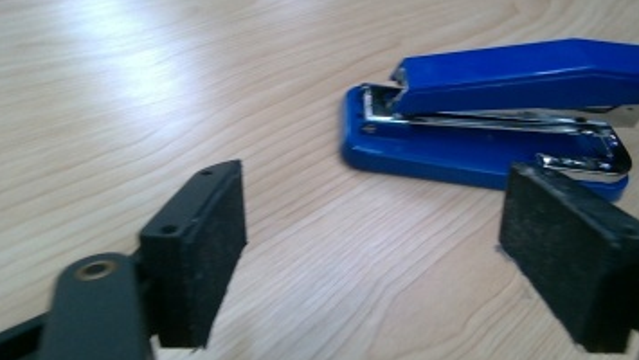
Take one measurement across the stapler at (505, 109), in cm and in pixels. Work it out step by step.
True size ≈ 13.0 cm
Endpoints: (346, 95), (635, 122)
Apparent size = √((635 − 346)² + (122 − 95)²) = 290 px
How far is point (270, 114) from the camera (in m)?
0.19
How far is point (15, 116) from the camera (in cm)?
16.8
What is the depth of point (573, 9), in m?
0.32
